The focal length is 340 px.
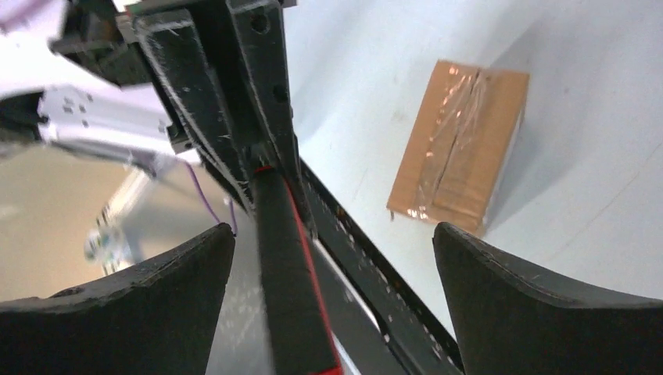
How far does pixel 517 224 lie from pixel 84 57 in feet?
1.552

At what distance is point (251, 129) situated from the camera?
0.590 feet

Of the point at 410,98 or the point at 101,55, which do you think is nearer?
the point at 101,55

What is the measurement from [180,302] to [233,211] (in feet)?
1.928

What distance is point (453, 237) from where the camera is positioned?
12.8 cm

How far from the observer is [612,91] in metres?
0.397

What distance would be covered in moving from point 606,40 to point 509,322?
48.4cm

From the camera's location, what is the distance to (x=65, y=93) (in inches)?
15.74

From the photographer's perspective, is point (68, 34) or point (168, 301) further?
point (68, 34)

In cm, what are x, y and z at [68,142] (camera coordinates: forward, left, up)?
(43.1, 34.5, 5.9)

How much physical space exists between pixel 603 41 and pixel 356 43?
1.168ft

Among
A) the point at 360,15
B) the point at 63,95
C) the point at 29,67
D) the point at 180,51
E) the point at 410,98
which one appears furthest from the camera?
the point at 360,15

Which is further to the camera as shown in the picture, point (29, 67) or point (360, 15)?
point (360, 15)

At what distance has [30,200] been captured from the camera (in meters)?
0.972

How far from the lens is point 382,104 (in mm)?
548

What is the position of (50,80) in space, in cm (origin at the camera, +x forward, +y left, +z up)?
(29.0, 24.8, 9.4)

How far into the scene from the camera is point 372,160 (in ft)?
1.767

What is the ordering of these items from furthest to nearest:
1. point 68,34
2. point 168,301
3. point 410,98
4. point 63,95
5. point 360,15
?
point 360,15 → point 410,98 → point 63,95 → point 68,34 → point 168,301

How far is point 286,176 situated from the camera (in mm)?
177

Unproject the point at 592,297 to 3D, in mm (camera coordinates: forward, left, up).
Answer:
(72, -56, -24)

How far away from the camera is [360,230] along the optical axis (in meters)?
0.530

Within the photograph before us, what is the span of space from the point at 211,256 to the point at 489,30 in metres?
0.516
